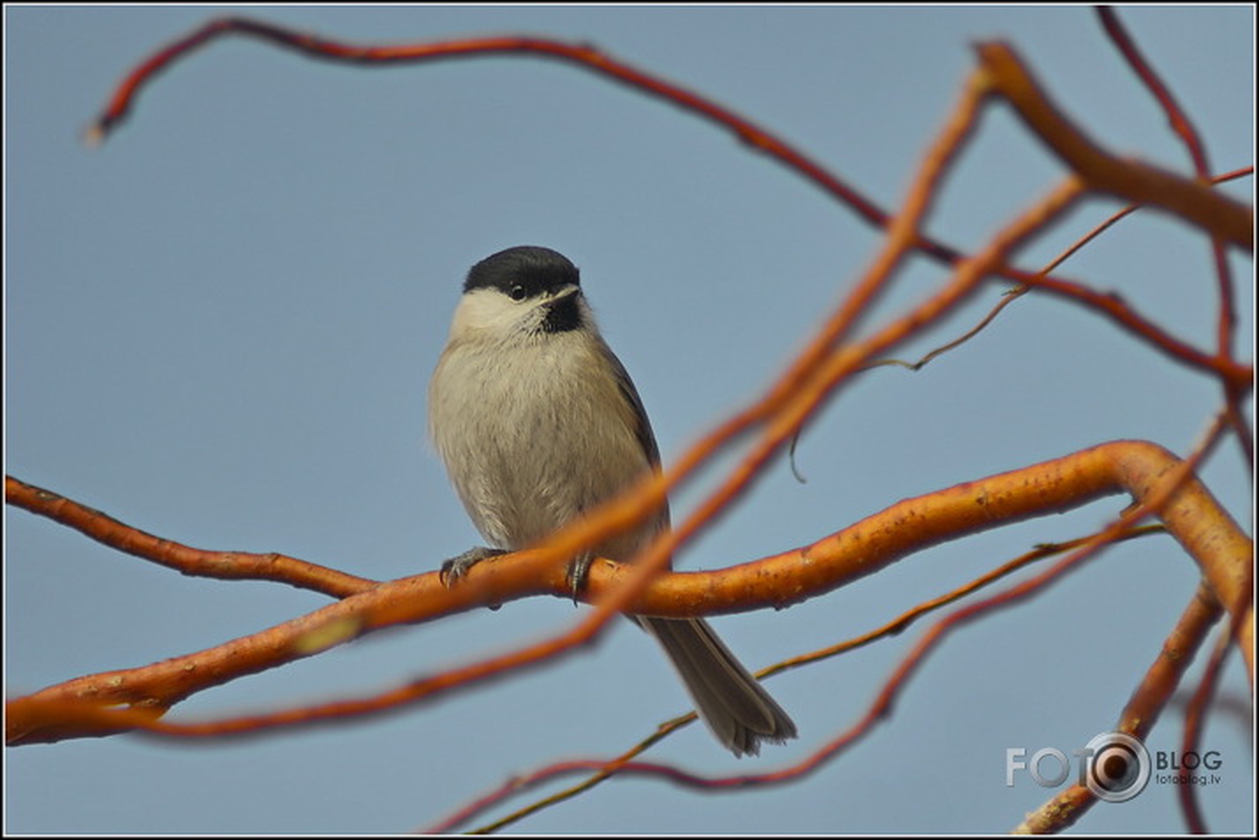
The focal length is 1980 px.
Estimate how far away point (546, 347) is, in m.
0.415
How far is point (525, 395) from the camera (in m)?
0.404
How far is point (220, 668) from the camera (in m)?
0.265
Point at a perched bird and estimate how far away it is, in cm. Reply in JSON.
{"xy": [566, 455], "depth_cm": 40.2}
